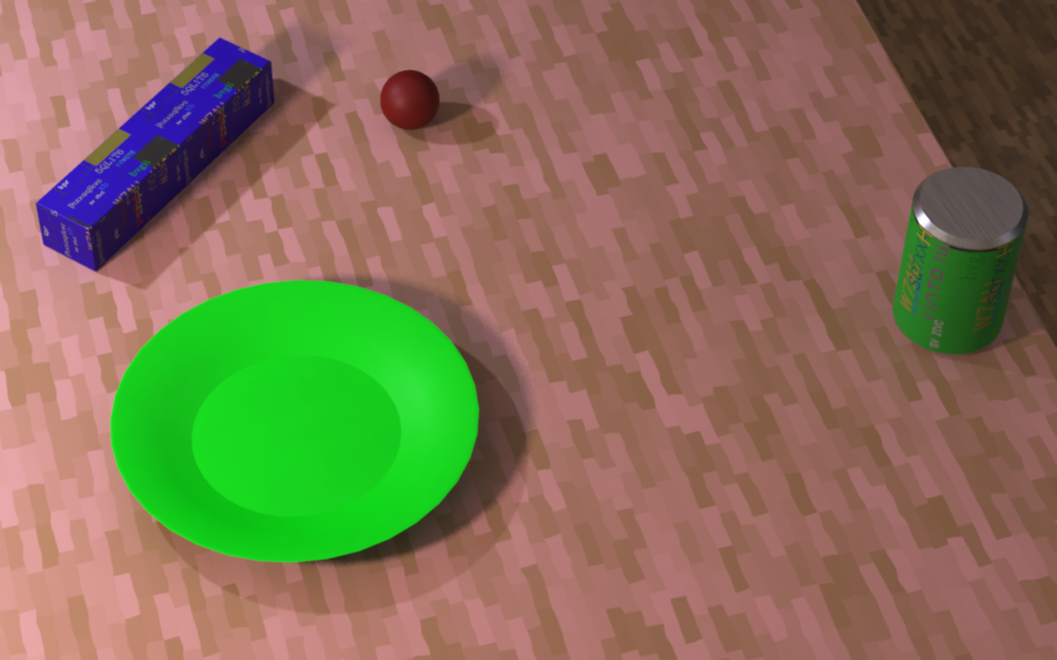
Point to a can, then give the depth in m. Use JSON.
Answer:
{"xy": [959, 260], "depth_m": 1.581}

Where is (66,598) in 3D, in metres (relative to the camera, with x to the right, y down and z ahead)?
(-0.280, 0.163, 1.509)

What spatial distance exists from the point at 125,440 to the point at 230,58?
33.9cm

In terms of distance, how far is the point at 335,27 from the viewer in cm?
186.1

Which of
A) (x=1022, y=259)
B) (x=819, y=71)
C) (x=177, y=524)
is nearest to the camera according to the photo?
(x=177, y=524)

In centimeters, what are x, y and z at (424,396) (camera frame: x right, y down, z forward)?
(-6.8, 4.3, 160.7)

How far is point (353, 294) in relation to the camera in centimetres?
165.0

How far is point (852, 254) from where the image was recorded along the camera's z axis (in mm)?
1713

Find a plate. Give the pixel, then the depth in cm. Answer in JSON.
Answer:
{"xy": [294, 421], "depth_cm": 160.0}

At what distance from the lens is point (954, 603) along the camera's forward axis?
1.52 metres

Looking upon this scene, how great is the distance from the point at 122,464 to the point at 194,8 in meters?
0.46

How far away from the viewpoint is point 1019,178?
118.35 inches

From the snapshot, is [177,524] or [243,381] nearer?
[177,524]

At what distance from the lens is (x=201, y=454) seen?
158.0cm

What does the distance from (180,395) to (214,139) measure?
0.23 m

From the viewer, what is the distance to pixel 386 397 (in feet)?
5.30

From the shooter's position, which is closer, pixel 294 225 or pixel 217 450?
pixel 217 450

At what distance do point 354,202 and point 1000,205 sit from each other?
0.45 m

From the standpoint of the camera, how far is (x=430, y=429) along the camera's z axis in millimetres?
1588
